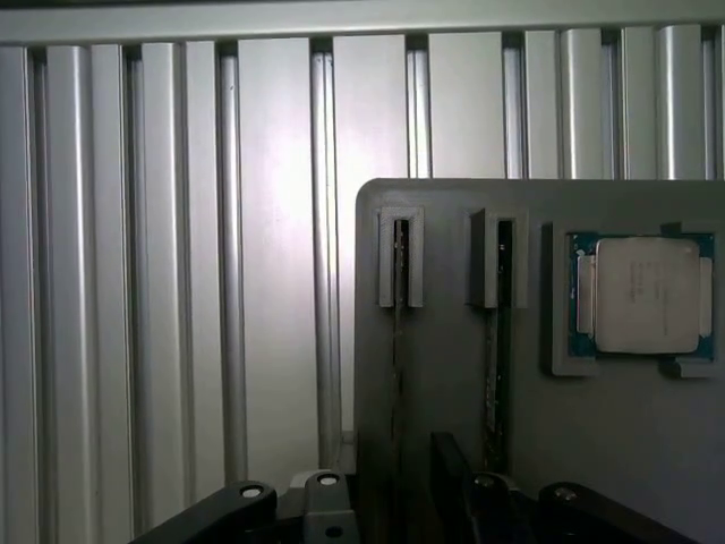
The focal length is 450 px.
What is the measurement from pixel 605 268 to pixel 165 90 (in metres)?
0.188

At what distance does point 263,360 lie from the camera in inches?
7.25

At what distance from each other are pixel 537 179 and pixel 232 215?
4.90 inches

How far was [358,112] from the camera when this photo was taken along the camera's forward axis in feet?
0.603

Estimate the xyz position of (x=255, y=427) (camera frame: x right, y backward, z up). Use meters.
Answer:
(-0.044, -0.184, -0.062)

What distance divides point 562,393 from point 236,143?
0.548 ft

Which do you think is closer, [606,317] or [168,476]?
[606,317]

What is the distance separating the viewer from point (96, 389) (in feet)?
0.608

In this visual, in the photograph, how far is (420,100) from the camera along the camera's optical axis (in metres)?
0.186

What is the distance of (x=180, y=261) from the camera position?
0.186 m

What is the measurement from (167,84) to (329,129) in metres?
0.071

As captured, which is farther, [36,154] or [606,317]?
[36,154]

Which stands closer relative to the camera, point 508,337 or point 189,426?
point 508,337

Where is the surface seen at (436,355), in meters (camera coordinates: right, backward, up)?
(0.029, -0.175, -0.031)

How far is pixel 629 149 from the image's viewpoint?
181mm

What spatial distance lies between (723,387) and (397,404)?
0.128 meters

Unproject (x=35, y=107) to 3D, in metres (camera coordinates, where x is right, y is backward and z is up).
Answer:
(-0.140, -0.189, 0.073)

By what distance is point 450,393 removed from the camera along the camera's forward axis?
17.5 cm

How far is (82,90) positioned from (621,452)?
26.6cm

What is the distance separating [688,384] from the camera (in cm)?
17.3

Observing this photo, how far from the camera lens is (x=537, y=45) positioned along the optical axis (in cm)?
18.3
